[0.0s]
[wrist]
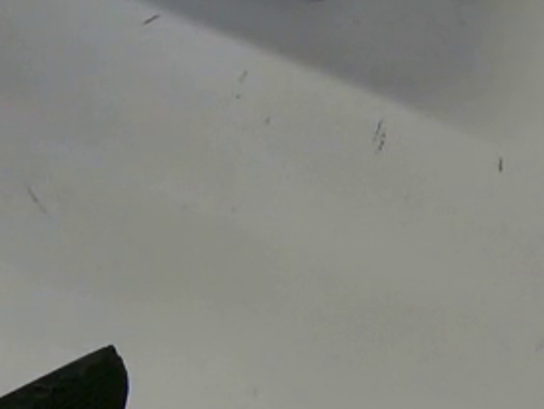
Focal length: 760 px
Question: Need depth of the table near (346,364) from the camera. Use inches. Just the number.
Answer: 12.9

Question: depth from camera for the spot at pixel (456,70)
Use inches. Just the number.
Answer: 15.5

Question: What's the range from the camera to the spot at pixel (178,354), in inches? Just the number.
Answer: 12.1

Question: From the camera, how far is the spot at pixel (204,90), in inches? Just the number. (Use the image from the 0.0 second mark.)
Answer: 13.6

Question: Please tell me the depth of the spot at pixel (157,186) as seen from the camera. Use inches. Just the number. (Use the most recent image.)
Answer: 12.8

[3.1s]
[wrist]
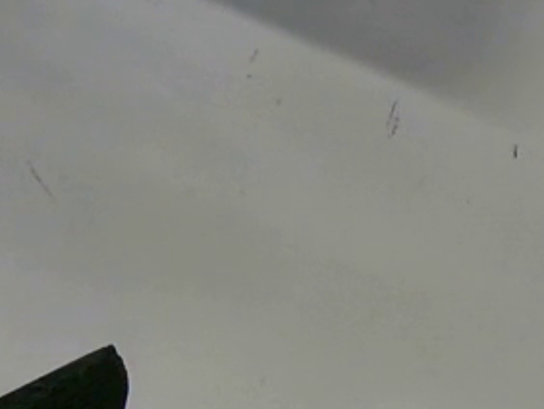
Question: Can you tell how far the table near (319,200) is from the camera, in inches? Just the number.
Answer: 13.1

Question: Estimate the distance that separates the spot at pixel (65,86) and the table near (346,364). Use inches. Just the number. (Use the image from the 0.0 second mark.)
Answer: 6.5

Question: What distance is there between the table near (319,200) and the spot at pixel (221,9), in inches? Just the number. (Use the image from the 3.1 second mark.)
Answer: 3.7

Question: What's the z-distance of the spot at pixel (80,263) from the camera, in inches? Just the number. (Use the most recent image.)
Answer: 11.6

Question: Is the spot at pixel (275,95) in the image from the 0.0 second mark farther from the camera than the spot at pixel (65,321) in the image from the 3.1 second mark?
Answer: Yes

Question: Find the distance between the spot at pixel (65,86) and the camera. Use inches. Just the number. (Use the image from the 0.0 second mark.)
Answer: 12.8

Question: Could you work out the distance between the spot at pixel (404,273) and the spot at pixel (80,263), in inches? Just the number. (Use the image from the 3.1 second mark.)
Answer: 5.4

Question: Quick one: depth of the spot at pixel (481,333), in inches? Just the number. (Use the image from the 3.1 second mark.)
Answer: 13.4

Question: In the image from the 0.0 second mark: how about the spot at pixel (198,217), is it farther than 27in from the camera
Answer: No

